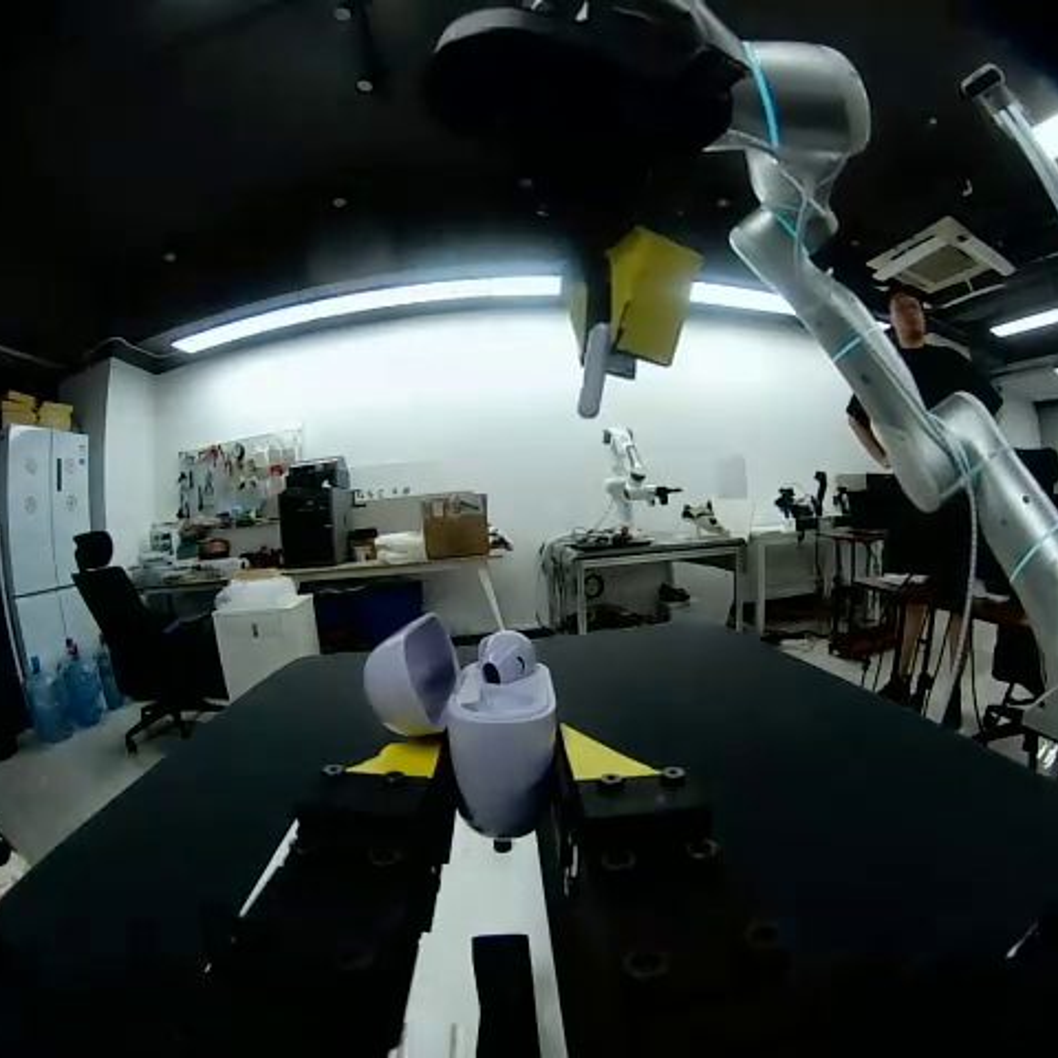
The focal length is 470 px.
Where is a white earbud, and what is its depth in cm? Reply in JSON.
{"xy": [505, 655], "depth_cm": 11.2}
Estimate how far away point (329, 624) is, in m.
2.643
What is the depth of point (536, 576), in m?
3.132
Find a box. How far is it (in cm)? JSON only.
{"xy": [457, 516], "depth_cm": 247.1}
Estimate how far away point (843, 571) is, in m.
2.637
